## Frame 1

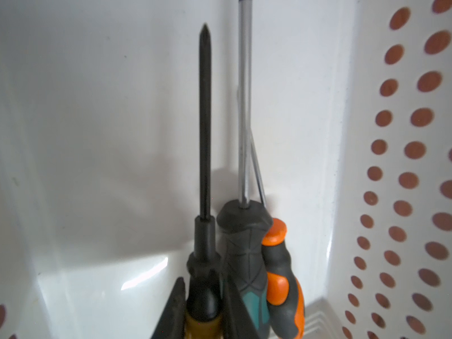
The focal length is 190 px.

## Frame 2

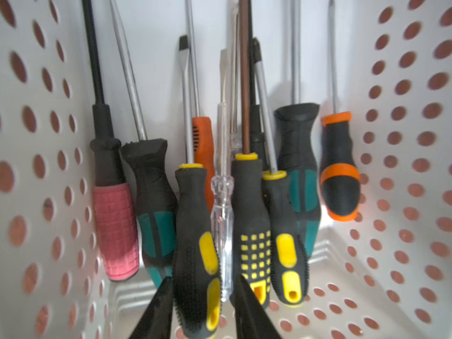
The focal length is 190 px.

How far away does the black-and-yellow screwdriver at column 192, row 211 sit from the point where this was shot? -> Depth: 4.0 inches.
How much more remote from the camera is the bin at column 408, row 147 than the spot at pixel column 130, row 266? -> Looks like 0.9 inches.
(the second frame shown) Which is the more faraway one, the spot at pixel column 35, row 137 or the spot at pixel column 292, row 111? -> My answer is the spot at pixel column 292, row 111.
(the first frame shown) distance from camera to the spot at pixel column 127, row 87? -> About 3.2 inches from the camera.
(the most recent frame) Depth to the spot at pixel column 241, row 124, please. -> Its depth is about 5.0 inches.
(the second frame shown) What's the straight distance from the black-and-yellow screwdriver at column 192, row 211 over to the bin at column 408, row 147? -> They're about 5.4 inches apart.
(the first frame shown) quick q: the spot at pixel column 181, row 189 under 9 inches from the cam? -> yes
